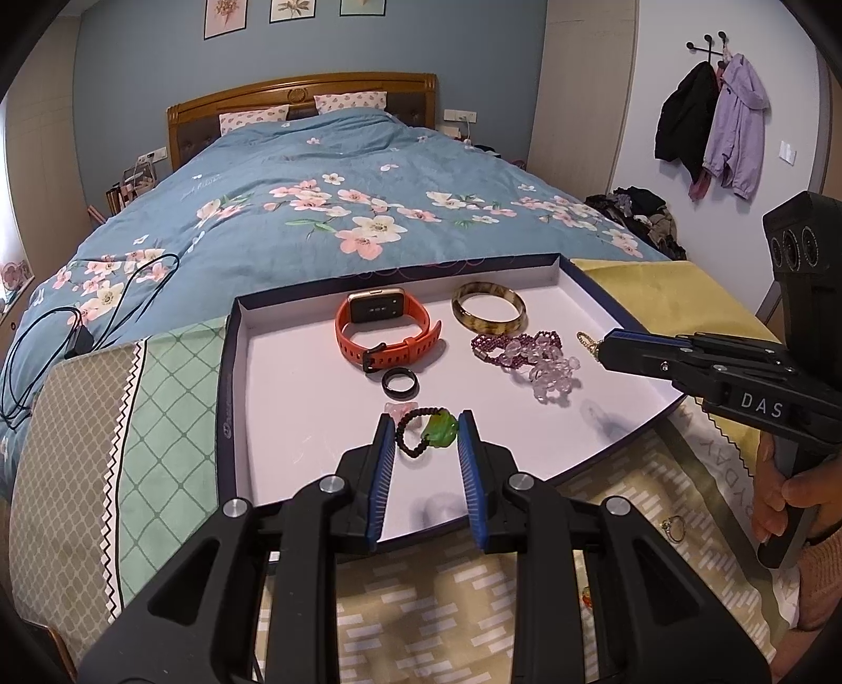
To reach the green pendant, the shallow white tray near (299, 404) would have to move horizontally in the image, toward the right.
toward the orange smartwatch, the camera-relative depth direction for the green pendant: farther
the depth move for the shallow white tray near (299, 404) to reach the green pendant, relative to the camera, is closer
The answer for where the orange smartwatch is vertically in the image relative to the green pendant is up.
